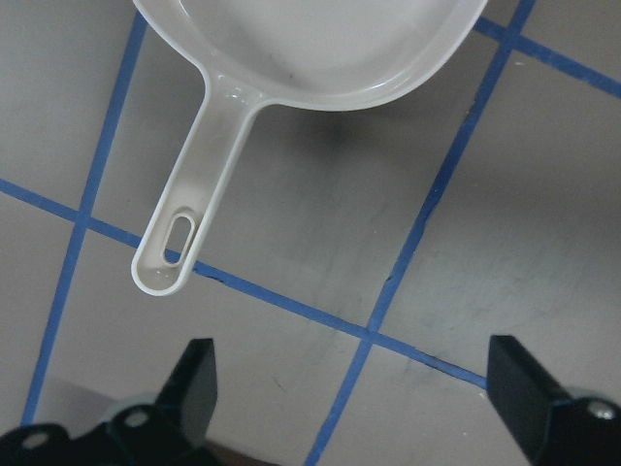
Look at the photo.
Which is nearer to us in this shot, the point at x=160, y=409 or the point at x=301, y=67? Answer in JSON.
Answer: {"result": "point at x=160, y=409"}
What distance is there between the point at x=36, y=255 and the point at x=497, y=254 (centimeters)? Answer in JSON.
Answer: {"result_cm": 35.2}
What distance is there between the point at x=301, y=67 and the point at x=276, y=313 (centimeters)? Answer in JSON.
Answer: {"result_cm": 18.2}
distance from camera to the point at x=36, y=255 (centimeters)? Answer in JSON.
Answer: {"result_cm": 35.0}
